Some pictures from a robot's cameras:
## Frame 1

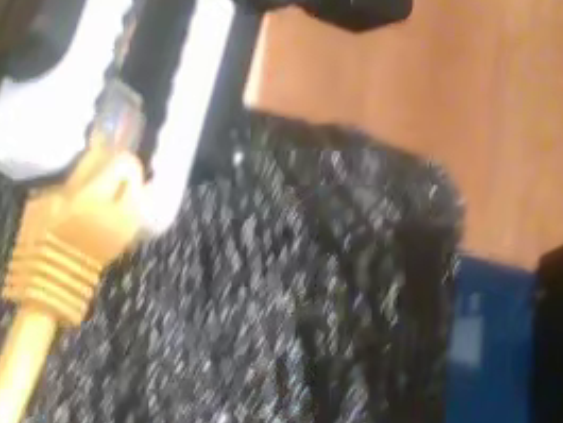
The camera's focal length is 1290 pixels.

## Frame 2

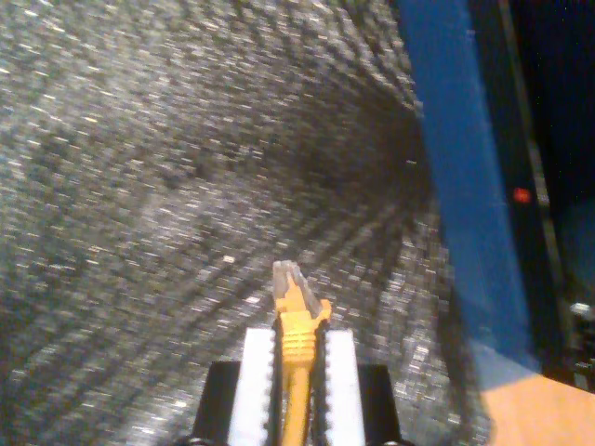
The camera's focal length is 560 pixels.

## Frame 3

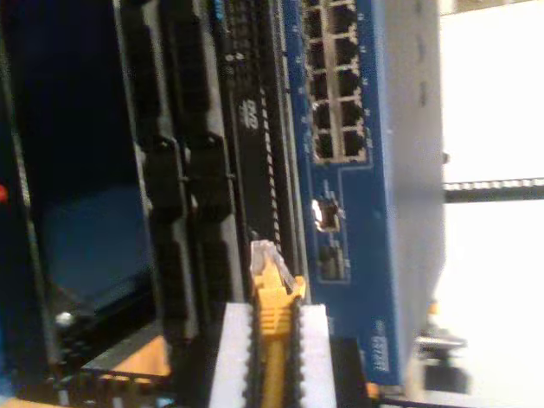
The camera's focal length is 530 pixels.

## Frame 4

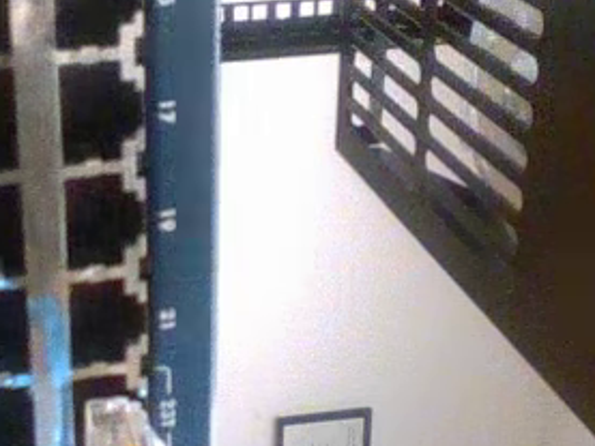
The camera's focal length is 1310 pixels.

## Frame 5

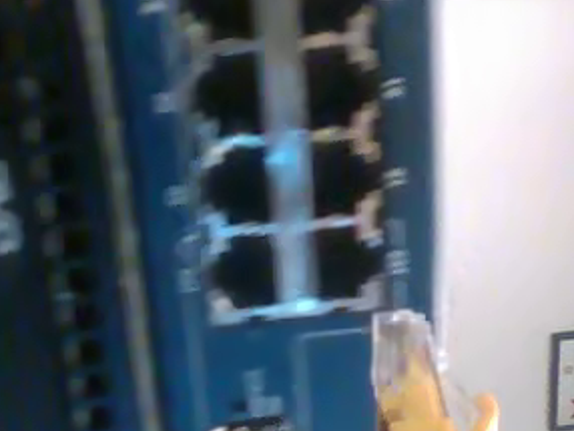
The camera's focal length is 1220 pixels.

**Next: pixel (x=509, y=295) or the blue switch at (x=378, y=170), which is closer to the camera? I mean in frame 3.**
blue switch at (x=378, y=170)

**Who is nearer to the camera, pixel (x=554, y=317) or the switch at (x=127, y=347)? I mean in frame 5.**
switch at (x=127, y=347)

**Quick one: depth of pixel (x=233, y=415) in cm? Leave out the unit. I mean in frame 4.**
434.4

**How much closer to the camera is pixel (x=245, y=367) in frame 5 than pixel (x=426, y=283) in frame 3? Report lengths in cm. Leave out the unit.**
15.0

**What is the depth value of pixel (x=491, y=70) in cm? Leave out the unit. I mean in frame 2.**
42.9

